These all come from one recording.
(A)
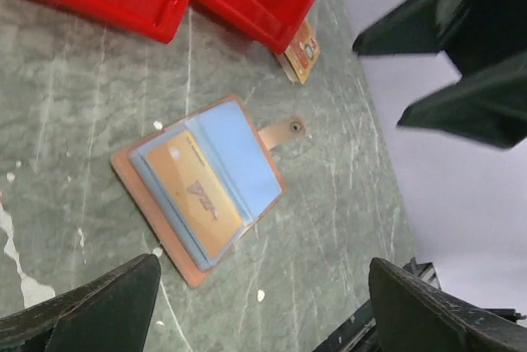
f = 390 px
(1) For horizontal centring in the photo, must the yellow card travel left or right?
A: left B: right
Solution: B
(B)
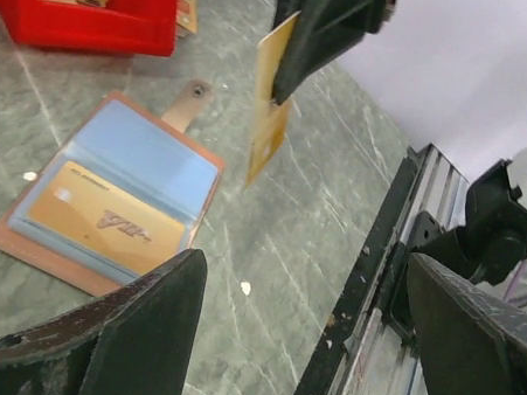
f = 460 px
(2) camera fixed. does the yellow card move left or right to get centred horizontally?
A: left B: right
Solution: B
